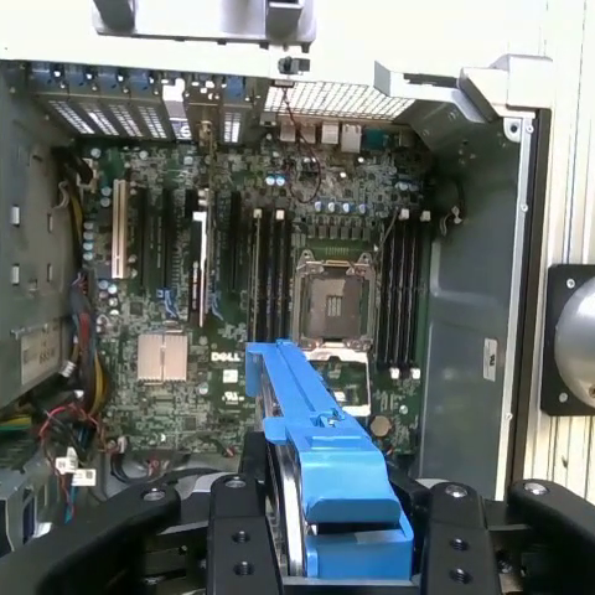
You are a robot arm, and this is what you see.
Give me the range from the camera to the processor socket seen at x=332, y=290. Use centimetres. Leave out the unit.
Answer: 46.4
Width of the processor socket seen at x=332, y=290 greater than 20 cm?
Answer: no
